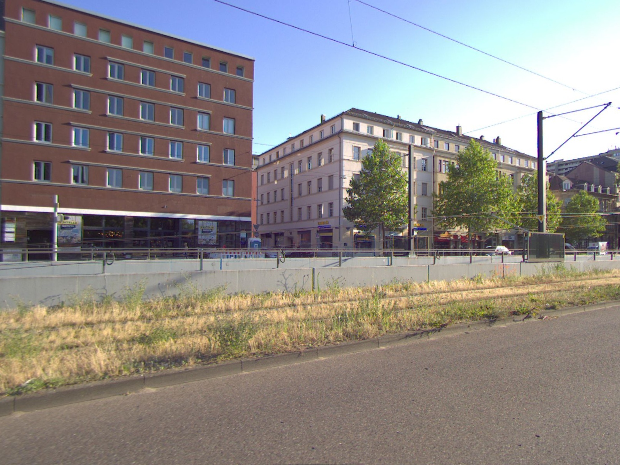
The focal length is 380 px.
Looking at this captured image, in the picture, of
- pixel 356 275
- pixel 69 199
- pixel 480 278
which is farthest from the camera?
pixel 69 199

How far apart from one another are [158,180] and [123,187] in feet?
10.0

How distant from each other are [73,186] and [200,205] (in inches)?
422

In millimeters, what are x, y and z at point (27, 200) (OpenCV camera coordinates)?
(-22675, -2427, 31117)

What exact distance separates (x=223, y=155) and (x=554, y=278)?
32824 millimetres

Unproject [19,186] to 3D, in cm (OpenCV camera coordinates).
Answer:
(-2306, -351, 3086)

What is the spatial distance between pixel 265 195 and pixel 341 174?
2285 centimetres

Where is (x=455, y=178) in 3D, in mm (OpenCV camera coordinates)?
(19044, -6778, 49635)

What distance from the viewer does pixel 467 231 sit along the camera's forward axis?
50.2m

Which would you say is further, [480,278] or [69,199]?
[69,199]

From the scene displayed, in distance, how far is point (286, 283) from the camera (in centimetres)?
998

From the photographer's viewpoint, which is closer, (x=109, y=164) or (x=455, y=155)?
(x=109, y=164)

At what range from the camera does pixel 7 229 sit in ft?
99.7

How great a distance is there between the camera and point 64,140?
32396 millimetres

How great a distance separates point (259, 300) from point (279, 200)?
177ft

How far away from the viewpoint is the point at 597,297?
29.3 ft

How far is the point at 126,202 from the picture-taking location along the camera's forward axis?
34709 mm

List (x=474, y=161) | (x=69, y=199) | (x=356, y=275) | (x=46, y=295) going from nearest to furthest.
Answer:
(x=46, y=295)
(x=356, y=275)
(x=69, y=199)
(x=474, y=161)

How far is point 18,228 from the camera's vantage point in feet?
101

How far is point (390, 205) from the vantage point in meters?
42.3

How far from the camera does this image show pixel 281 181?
6096 centimetres

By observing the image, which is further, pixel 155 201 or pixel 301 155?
pixel 301 155

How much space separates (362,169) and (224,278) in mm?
33258
